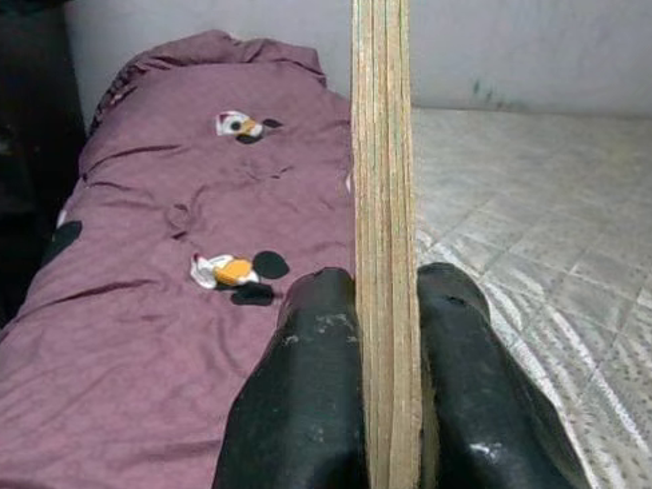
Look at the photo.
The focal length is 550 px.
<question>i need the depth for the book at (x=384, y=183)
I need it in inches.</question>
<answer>3.3 in</answer>
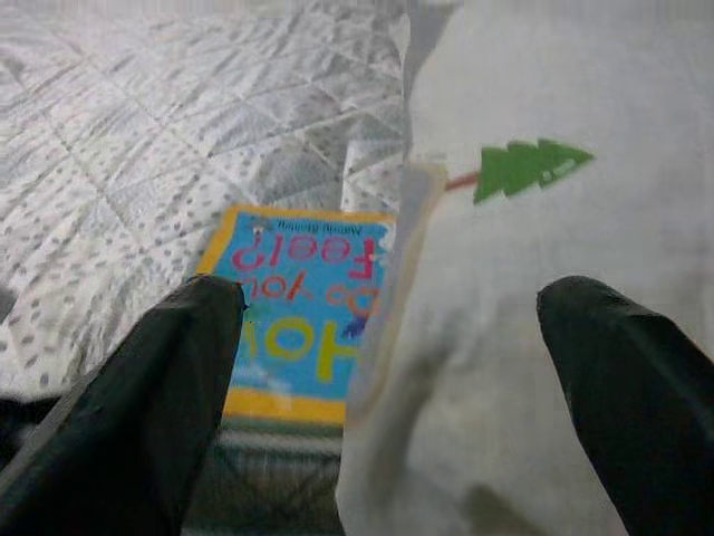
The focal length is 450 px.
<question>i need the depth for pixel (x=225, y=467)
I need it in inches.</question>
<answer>9.8 in</answer>
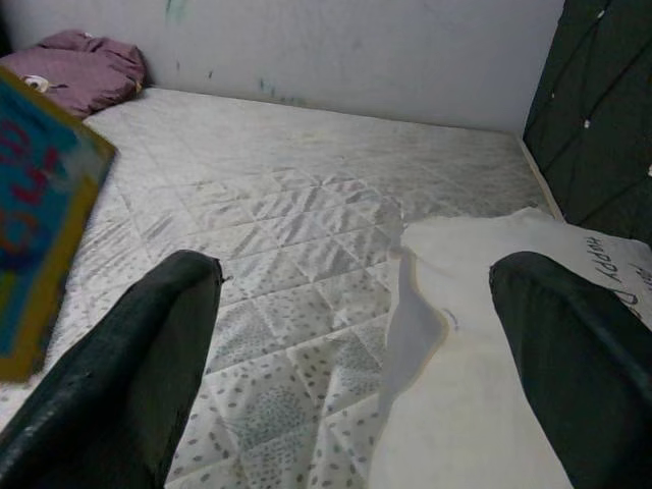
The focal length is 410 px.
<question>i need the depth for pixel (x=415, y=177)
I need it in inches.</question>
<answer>36.9 in</answer>
